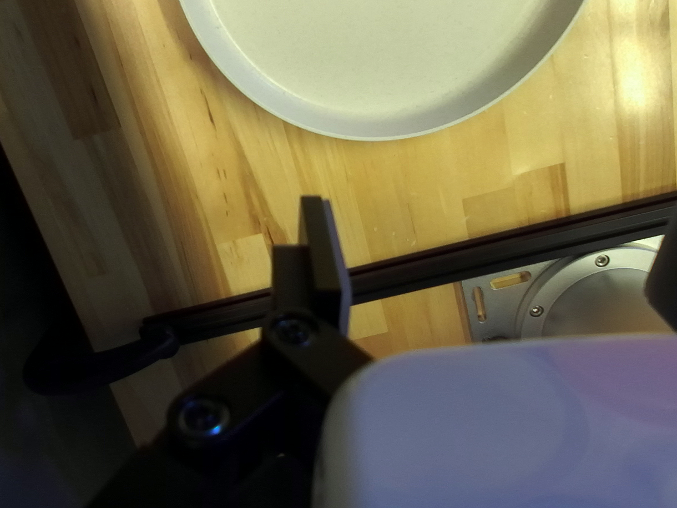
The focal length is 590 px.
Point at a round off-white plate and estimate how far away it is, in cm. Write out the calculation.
Position in the image: (377, 15)
Edges: (190, 24), (570, 24)
Span in the image = 570 - 190 = 380 px
Real span ≈ 22.4 cm
Depth = focal length · real span / span in the image = 590 · 22.4 / 380 = 34.8 cm
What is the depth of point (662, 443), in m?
0.065
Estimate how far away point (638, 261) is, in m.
0.397
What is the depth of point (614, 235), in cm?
40.5
